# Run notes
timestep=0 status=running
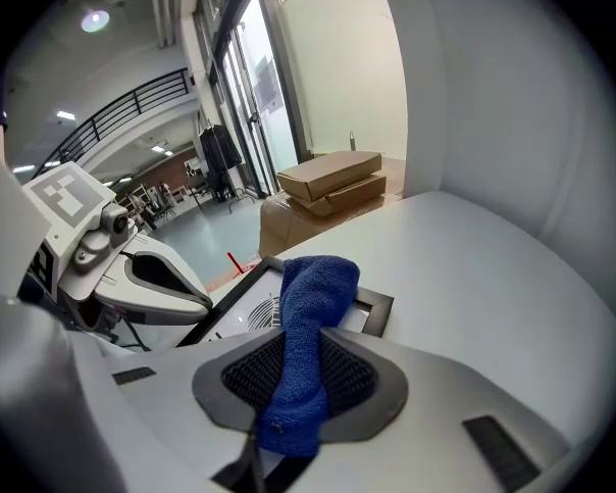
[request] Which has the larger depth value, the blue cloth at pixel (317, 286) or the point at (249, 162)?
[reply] The point at (249, 162)
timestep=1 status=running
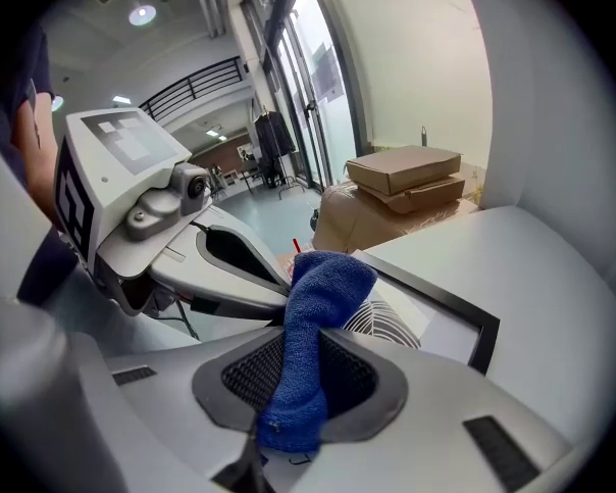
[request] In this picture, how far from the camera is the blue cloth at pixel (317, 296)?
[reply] Roughly 10.6 centimeters
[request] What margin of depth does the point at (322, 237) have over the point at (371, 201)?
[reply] Roughly 20.6 centimeters
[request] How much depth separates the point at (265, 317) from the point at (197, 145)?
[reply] Roughly 328.8 centimeters
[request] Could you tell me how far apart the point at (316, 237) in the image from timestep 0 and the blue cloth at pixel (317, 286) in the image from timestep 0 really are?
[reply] Roughly 12.9 centimeters
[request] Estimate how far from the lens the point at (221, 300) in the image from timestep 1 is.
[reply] Roughly 8.4 centimeters
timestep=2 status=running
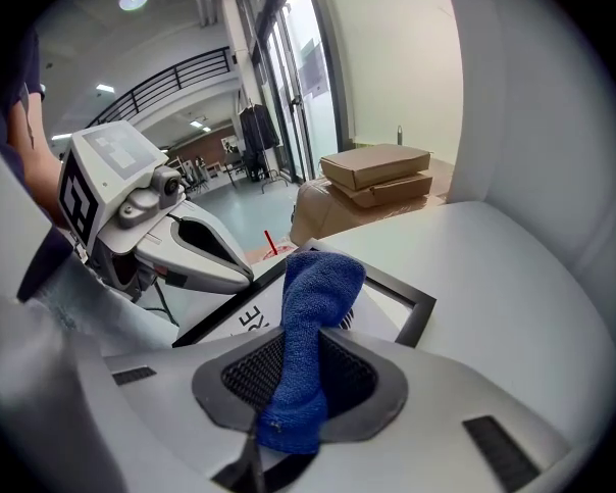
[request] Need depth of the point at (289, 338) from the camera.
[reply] Roughly 9.3 centimeters
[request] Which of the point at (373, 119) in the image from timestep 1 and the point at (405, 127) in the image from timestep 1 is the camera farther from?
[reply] The point at (373, 119) in the image from timestep 1
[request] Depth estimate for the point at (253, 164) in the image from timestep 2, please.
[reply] Roughly 312.6 centimeters
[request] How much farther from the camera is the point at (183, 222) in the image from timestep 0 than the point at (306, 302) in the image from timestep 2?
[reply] 286.7 centimeters
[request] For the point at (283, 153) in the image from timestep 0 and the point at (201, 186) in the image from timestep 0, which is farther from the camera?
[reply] The point at (201, 186) in the image from timestep 0
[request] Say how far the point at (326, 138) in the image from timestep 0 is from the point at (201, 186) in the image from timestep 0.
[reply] Roughly 366.7 centimeters
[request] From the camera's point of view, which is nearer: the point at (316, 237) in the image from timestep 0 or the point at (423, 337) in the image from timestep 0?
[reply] The point at (423, 337) in the image from timestep 0
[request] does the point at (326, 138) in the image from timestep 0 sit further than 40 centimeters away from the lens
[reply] Yes
